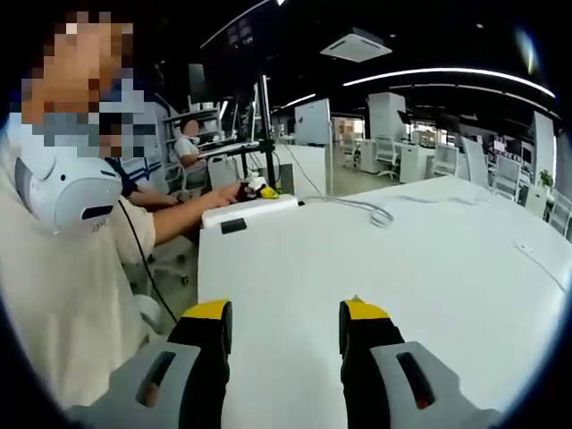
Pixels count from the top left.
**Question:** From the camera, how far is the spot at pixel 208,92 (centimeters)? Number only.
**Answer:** 100.9

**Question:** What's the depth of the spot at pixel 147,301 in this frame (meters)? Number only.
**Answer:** 0.309

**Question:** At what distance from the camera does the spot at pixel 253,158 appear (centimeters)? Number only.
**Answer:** 169.8

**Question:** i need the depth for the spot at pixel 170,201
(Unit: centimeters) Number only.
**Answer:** 110.5

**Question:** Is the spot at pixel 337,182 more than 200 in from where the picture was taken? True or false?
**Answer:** false

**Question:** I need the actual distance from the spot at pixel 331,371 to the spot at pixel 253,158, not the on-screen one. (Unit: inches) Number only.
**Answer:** 69.2

